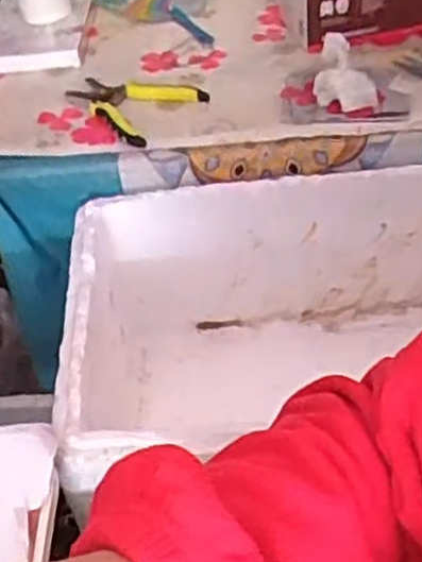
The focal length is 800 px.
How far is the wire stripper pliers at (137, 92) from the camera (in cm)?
91.3
